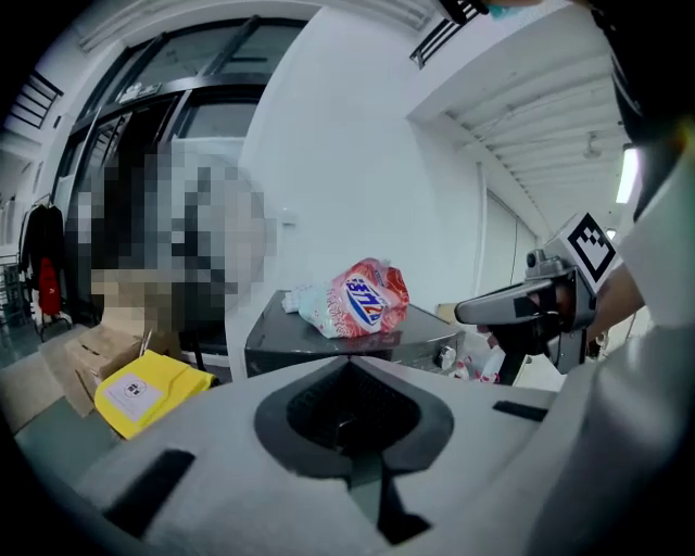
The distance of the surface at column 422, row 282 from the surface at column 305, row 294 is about 118.7 cm.
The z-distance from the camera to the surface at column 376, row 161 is 107.0 cm.
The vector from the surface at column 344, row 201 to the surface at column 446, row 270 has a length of 114.8 cm.
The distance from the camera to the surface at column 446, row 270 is 144.1 cm.
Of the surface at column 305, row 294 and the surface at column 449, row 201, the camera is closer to the surface at column 305, row 294.
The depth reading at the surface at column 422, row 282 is 135.0 cm.
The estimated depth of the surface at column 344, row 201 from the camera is 104.5 cm.
